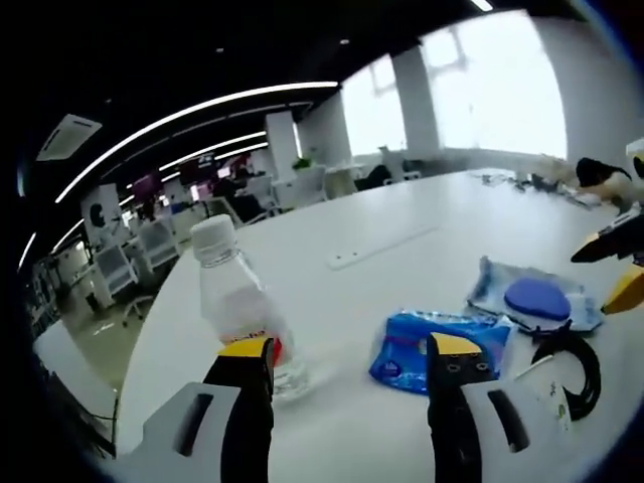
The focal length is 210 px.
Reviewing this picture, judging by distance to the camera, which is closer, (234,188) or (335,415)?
(335,415)

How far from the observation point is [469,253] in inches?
13.94

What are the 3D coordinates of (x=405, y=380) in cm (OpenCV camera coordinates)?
(5.7, 12.4, 16.5)

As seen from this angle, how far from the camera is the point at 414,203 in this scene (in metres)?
0.696

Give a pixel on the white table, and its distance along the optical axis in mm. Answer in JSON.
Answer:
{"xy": [403, 231], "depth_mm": 495}

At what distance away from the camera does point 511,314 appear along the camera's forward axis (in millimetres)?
190

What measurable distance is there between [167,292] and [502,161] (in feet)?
9.139

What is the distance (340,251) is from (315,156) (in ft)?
18.479

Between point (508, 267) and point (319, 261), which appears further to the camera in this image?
point (319, 261)

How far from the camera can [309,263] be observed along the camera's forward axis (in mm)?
433

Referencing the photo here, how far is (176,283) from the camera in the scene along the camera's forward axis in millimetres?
450

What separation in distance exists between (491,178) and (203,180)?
334.2 cm

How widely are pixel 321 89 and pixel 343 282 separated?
209.53 inches

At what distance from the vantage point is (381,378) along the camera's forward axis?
17.2 cm

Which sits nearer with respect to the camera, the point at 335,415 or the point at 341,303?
the point at 335,415

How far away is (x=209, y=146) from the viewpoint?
4377mm

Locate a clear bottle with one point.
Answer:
[242, 307]

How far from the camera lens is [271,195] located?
2.703m

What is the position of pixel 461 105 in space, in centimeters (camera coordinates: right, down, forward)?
(143.8, -173.5, 187.2)
